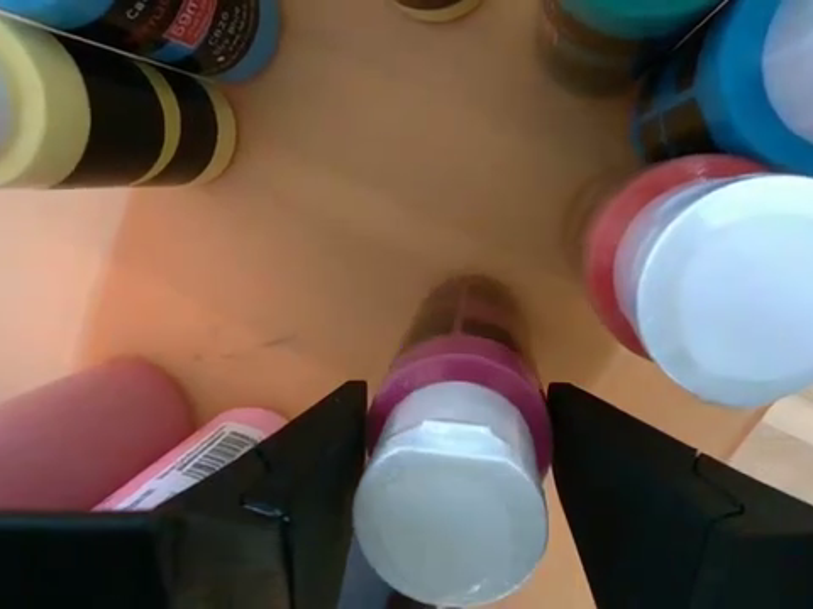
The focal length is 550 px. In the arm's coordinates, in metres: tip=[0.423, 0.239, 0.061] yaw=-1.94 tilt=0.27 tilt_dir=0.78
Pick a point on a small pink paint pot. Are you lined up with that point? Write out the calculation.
Small pink paint pot: pixel (449, 506)
Spot straight below the gripper: (455, 405)
Offset right in the picture ≈ 0.006 m
Offset up in the picture ≈ 0.002 m
Picture right, in the arm's axes = (cos(yaw), sin(yaw)) = (cos(-1.94), sin(-1.94)) = (-0.361, -0.933)
Picture up, in the arm's axes = (-sin(yaw), cos(yaw)) = (0.933, -0.361)
Move = offset right * picture right + offset up * picture up = 0.006 * (-0.361, -0.933) + 0.002 * (0.933, -0.361) = (0.000, -0.006) m
Goal = tip + move = (0.423, 0.239) + (0.000, -0.006) = (0.423, 0.233) m
Length of the move = sqrt(0.000^2 + (-0.006)^2) = 0.006 m
Lined up (within 0.02 m)? 0.006 < 0.02, so yes
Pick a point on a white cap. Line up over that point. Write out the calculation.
White cap: pixel (454, 398)
Spot straight below the gripper: (455, 405)
Offset right in the picture ≈ 0.003 m
Offset up in the picture ≈ 0.011 m
Picture right, in the arm's axes = (cos(yaw), sin(yaw)) = (cos(-1.94), sin(-1.94)) = (-0.361, -0.933)
Picture up, in the arm's axes = (-sin(yaw), cos(yaw)) = (0.933, -0.361)
Move = offset right * picture right + offset up * picture up = 0.003 * (-0.361, -0.933) + 0.011 * (0.933, -0.361) = (0.009, -0.007) m
Goal = tip + move = (0.423, 0.239) + (0.009, -0.007) = (0.432, 0.232) m
Length of the move = sqrt(0.009^2 + (-0.007)^2) = 0.011 m
Lined up already (within 0.02 m)? 0.011 < 0.02, so yes
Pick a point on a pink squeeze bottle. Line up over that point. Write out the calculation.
Pink squeeze bottle: pixel (19, 449)
Spot straight below the gripper: (455, 405)
Offset right in the picture ≈ -0.111 m
Offset up in the picture ≈ -0.023 m
Picture right, in the arm's axes = (cos(yaw), sin(yaw)) = (cos(-1.94), sin(-1.94)) = (-0.361, -0.933)
Picture up, in the arm's axes = (-sin(yaw), cos(yaw)) = (0.933, -0.361)
Move = offset right * picture right + offset up * picture up = -0.111 * (-0.361, -0.933) + (-0.023) * (0.933, -0.361) = (0.019, 0.112) m
Goal = tip + move = (0.423, 0.239) + (0.019, 0.112) = (0.442, 0.351) m
Length of the move = sqrt(0.019^2 + 0.112^2) = 0.114 m
Lined up already (within 0.02 m)? 0.114 >= 0.02, so no
